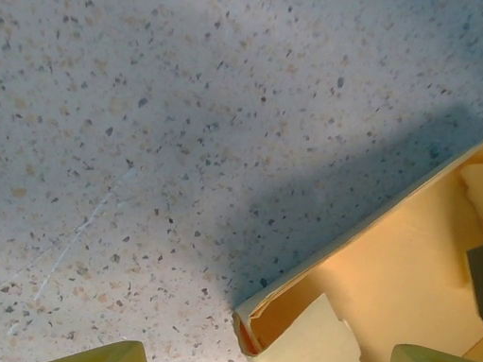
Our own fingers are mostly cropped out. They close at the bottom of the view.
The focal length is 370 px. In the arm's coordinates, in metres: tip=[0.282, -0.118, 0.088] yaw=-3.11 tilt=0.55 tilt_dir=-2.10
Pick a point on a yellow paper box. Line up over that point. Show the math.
Yellow paper box: at (405, 274)
Where the gripper would land: (215, 298)
Error right in the image ≈ 0.100 m
Error up in the image ≈ 0.008 m
Image right, in the arm's axes = (cos(yaw), sin(yaw)) = (cos(-3.11), sin(-3.11)) = (-1.000, -0.032)
Image up, in the arm's axes = (-sin(yaw), cos(yaw)) = (0.032, -1.000)
Move = error right × image right + error up × image up = 0.100 × (-1.000, -0.032) + 0.008 × (0.032, -1.000) = (-0.100, -0.011) m
Target = tip + move = (0.282, -0.118) + (-0.100, -0.011) = (0.182, -0.129) m
Distance to move = √((-0.100)² + (-0.011)²) = 0.101 m
Lined up to begin with (within 0.02 m)? 0.101 ≥ 0.02, so no
